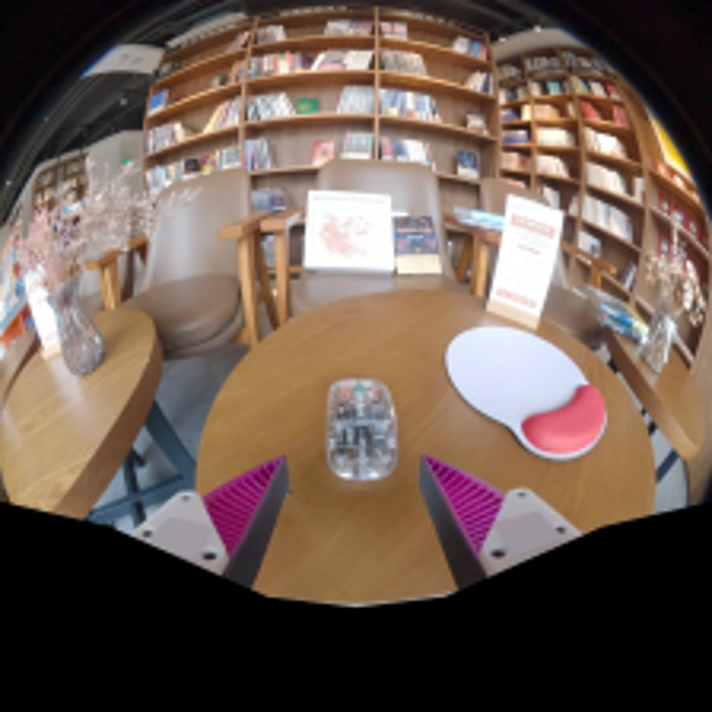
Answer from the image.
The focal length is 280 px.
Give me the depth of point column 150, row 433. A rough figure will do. about 0.46 metres
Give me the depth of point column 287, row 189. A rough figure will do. about 1.76 metres
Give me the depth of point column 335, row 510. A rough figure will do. about 0.19 metres
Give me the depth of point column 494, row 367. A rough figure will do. about 0.34 metres
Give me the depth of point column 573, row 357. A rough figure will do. about 0.36 metres
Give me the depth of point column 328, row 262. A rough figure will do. about 0.87 metres
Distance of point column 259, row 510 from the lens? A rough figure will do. about 0.10 metres
